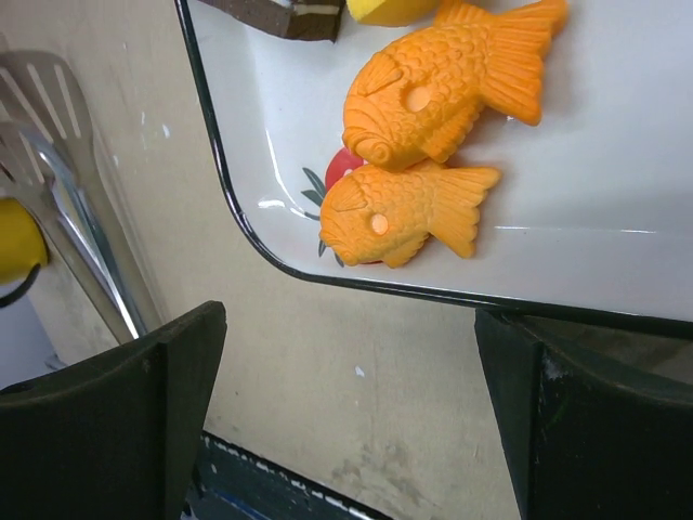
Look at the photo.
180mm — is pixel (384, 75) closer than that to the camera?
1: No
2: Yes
2

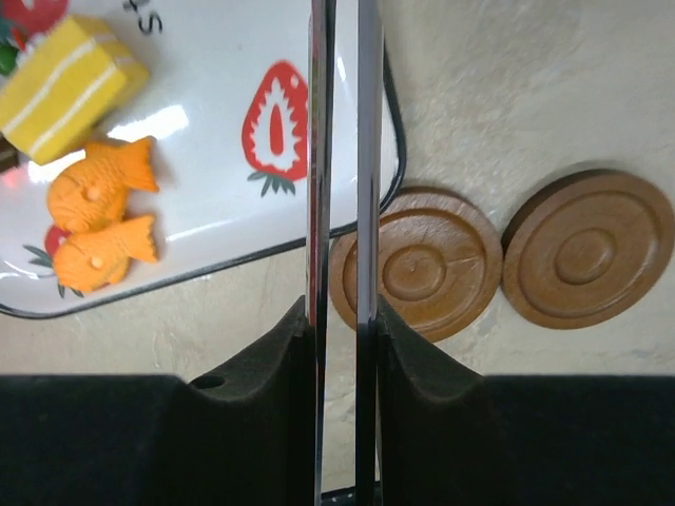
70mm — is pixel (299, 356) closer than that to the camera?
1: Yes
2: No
2

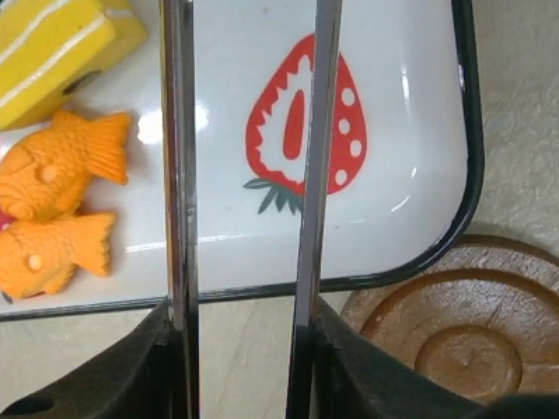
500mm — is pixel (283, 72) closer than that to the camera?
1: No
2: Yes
2

